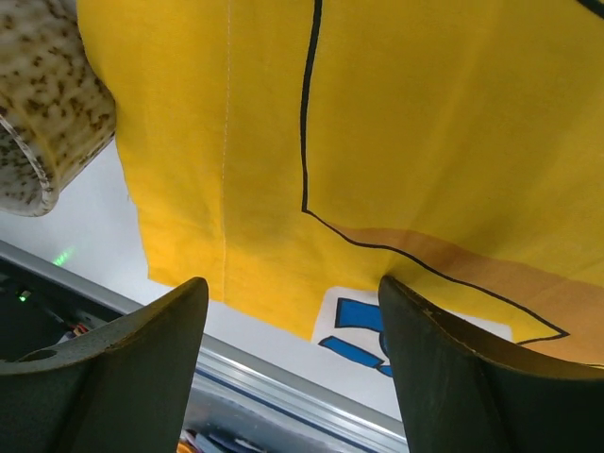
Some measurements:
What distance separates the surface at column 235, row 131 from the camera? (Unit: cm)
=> Roughly 11.0 cm.
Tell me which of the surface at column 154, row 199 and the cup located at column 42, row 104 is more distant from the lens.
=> The surface at column 154, row 199.
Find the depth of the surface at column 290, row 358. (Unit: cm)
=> Roughly 23.8 cm.
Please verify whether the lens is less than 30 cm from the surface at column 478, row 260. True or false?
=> True.
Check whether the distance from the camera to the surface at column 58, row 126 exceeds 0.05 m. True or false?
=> True.
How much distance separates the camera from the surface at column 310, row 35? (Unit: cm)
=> Roughly 8.1 cm.
